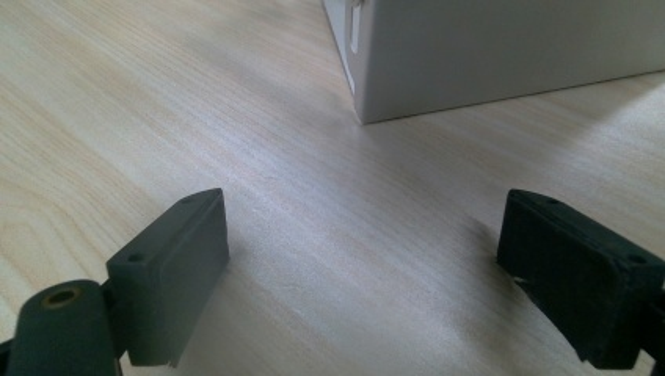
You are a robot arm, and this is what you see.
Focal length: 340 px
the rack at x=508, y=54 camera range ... 11.4 centimeters
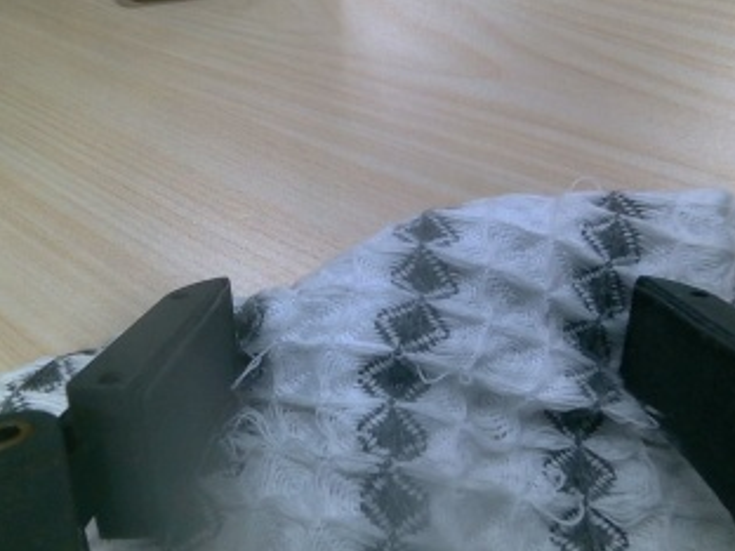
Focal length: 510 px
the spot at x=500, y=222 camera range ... 9.7 centimeters
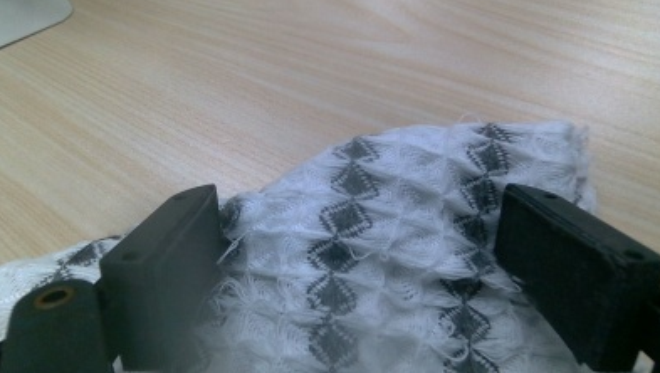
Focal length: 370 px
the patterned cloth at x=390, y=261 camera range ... 8.5 centimeters
